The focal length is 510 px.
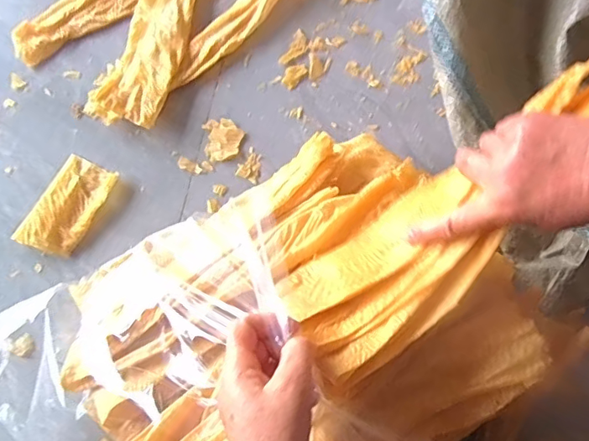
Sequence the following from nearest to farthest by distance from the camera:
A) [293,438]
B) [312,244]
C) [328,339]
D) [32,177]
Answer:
[293,438] < [328,339] < [312,244] < [32,177]

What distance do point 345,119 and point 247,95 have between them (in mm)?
130

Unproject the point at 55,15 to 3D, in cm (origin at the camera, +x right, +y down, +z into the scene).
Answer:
(-31.5, -27.1, 71.8)

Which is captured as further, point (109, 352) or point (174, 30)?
point (174, 30)

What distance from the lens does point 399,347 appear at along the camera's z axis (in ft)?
1.212

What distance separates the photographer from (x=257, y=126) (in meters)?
0.665

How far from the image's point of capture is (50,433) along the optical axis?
21.02 inches

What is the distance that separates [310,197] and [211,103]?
242mm

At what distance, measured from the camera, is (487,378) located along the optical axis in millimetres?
391

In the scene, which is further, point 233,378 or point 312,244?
point 312,244

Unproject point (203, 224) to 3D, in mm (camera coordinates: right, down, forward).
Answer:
(-94, 5, 540)

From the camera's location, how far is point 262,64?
696 millimetres

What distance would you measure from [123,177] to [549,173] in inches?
19.65

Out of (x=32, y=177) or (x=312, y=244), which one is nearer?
(x=312, y=244)

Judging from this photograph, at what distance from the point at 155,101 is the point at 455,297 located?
0.459 meters

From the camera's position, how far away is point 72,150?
0.671 metres

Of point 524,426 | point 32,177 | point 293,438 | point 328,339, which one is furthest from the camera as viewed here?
point 32,177

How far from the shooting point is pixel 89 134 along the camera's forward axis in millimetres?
675

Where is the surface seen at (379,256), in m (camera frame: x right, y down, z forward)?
(0.070, 0.030, 0.415)

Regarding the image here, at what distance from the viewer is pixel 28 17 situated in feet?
2.417

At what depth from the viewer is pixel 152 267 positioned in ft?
1.711

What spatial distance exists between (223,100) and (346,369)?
43.2 cm

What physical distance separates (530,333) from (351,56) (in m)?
0.443
